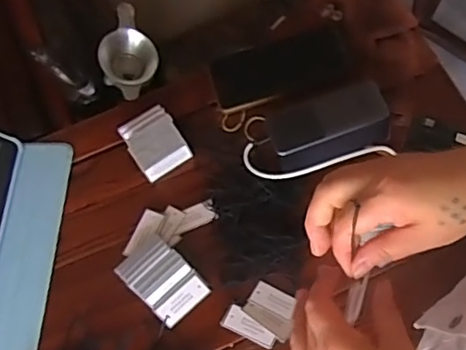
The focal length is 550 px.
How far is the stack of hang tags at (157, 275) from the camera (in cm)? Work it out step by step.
Opposite edges: (133, 250), (191, 311)
Physical span ≈ 9.1 cm
Span in pixels = √((191 - 133)² + (311 - 250)²) = 84 px
Depth = focal length · physical span / span in pixels = 550 · 9.1 / 84 = 59.6 cm
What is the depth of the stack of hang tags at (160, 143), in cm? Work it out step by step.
Opposite edges: (139, 115), (172, 171)
Physical span ≈ 7.7 cm
Span in pixels = √((172 - 139)² + (171 - 115)²) = 65 px
Depth = focal length · physical span / span in pixels = 550 · 7.7 / 65 = 65.2 cm
